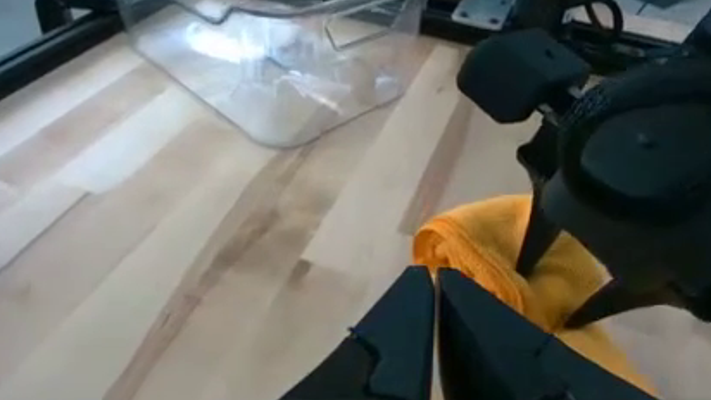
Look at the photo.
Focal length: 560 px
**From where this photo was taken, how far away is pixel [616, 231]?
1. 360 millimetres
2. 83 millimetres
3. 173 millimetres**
3.

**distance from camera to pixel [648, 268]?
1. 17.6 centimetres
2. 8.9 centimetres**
1.

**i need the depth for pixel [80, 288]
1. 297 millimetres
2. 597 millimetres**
1.

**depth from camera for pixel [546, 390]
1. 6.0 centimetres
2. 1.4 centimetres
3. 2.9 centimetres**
1.

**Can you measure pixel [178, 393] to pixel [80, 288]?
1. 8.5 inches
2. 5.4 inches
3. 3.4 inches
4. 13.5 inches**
3.

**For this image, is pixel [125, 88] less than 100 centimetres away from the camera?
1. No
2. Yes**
2.

